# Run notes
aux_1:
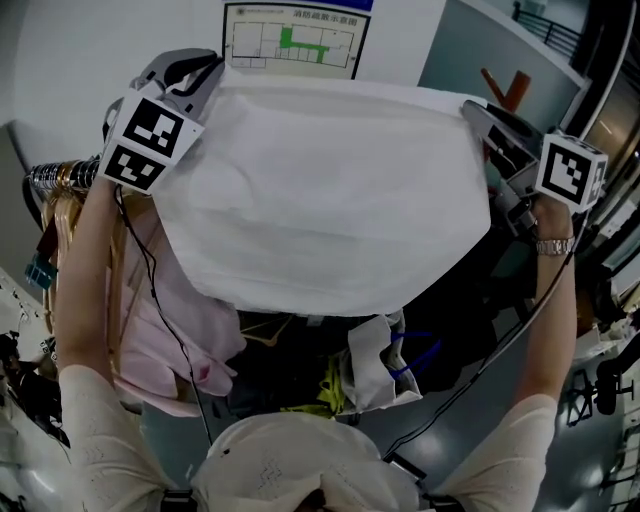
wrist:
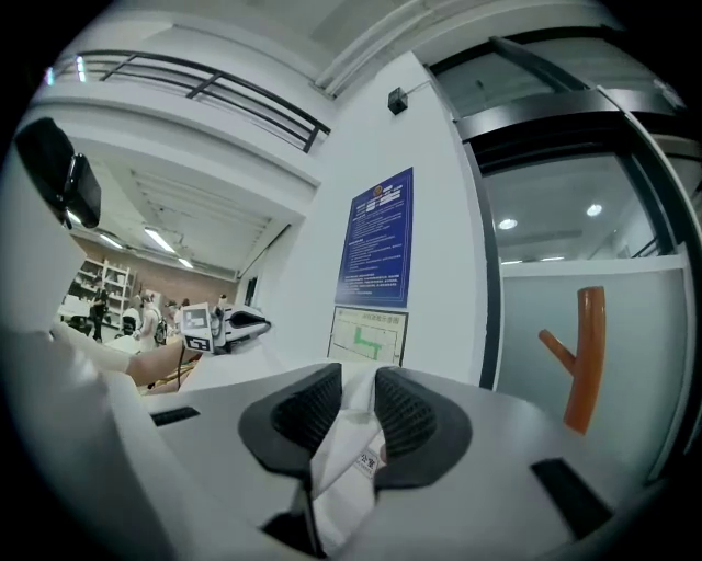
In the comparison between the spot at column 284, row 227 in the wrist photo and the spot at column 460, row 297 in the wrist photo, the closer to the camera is the spot at column 460, row 297 in the wrist photo.
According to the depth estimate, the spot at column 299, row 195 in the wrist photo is 46.4 in from the camera.
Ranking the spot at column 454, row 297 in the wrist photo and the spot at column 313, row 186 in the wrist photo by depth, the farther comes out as the spot at column 313, row 186 in the wrist photo.
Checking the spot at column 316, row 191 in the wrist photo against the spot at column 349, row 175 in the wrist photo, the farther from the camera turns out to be the spot at column 316, row 191 in the wrist photo.
